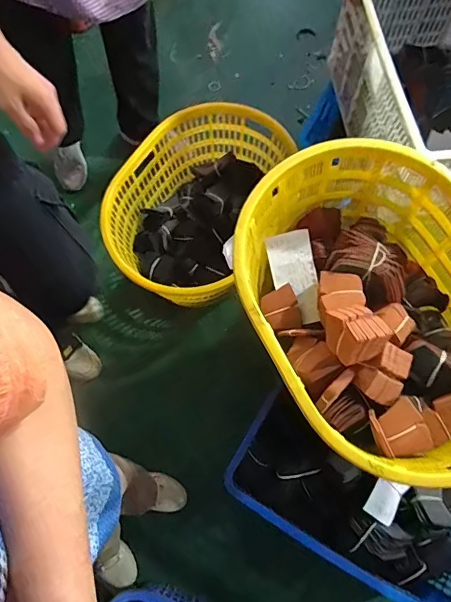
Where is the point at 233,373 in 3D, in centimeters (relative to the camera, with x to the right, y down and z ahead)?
(2.4, 22.1, 130.4)

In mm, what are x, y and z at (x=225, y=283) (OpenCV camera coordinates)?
(0, -42, 1150)

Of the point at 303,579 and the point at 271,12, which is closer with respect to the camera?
the point at 303,579

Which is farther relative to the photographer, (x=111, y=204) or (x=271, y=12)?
(x=271, y=12)

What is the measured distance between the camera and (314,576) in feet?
3.841

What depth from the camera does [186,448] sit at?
1257 mm

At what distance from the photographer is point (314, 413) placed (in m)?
0.685

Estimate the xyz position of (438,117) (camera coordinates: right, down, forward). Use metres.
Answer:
(0.577, -0.492, 1.200)

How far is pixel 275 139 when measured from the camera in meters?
1.384

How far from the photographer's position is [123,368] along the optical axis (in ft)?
4.518

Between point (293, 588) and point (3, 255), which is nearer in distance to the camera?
point (3, 255)

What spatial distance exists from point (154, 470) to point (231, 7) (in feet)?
5.755

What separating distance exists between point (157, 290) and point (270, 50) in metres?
1.145

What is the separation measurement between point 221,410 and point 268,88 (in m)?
1.218

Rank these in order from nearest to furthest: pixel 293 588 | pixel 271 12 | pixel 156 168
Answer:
pixel 293 588
pixel 156 168
pixel 271 12

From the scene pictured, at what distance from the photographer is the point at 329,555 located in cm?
91.7

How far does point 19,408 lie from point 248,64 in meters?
1.786

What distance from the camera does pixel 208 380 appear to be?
1.317m

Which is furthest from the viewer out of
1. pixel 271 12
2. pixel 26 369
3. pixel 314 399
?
pixel 271 12

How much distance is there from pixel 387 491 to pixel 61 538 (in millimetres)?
896

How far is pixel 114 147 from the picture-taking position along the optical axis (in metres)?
1.690

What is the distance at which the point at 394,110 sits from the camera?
3.167 ft

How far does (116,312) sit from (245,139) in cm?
68.0
